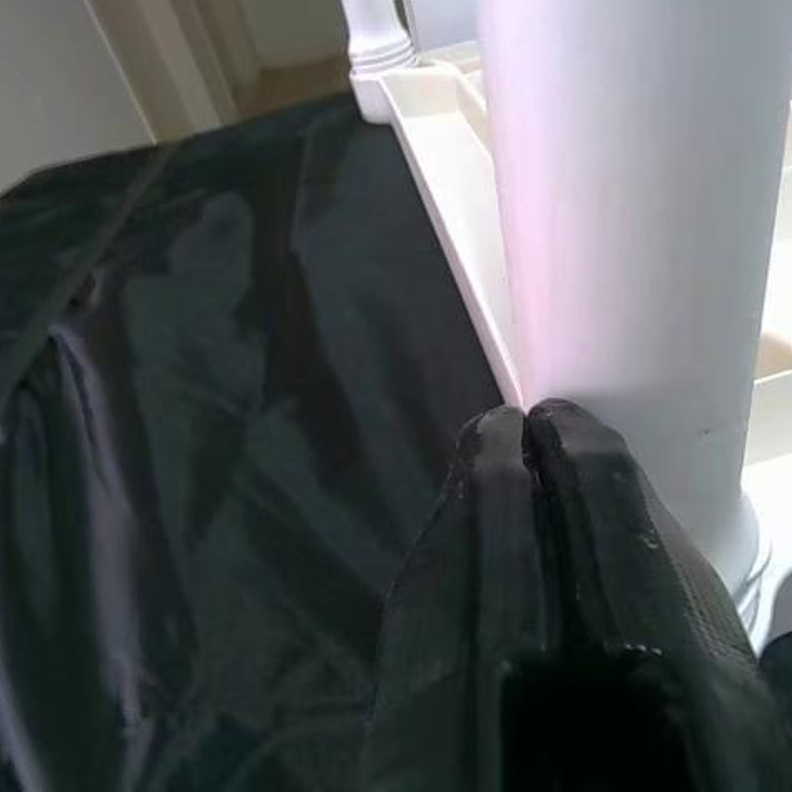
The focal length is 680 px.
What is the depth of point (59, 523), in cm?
25.2
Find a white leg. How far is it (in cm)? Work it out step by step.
Location: (378, 47)
Edge pixels: (350, 58), (413, 50)
Apparent size = sqrt((413 - 350)**2 + (58 - 50)**2) = 64 px
Real size ~ 4.8 cm
Depth = focal length * real size / apparent size = 680 * 4.8 / 64 = 51.0 cm
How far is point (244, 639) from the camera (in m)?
0.203
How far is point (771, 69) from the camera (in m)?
0.075
